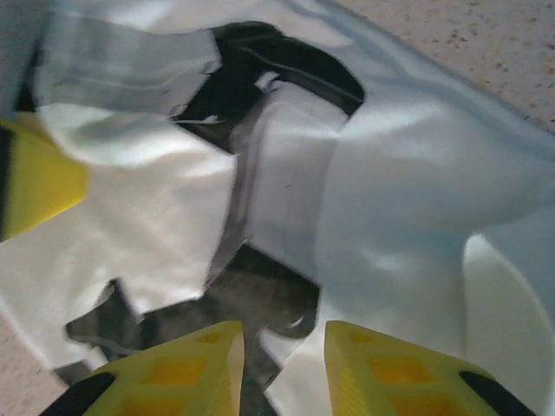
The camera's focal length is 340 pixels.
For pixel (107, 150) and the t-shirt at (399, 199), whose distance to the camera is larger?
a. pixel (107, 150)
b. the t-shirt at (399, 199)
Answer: a
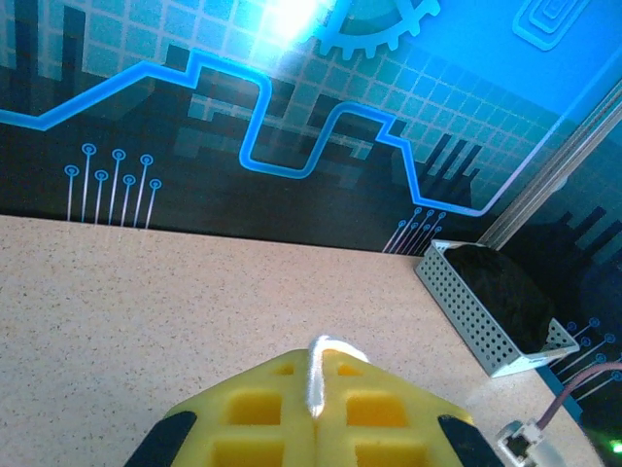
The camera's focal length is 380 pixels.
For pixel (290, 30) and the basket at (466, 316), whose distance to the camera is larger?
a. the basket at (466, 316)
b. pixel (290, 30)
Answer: a
